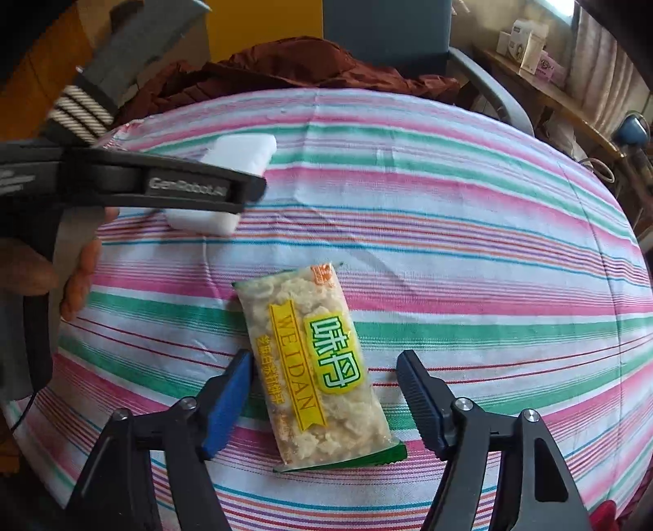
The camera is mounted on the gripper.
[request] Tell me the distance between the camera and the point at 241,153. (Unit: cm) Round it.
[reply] 17cm
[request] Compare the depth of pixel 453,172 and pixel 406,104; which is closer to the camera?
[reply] pixel 453,172
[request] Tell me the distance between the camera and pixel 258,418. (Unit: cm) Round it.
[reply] 11cm
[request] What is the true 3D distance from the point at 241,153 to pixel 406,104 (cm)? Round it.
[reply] 20cm
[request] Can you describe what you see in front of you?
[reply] A round table covered with a striped cloth in white, pink, green and blue holds a snack packet with yellow and green labels, lying between my two dark gripper fingers. Near the far left side there is a white object on the cloth, and a hand is holding a grey and black device at the left edge. Behind the table are a chair with brown fabric on it and a wooden surface with some small boxes.
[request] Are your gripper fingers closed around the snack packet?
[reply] No, they are open and not gripping it.
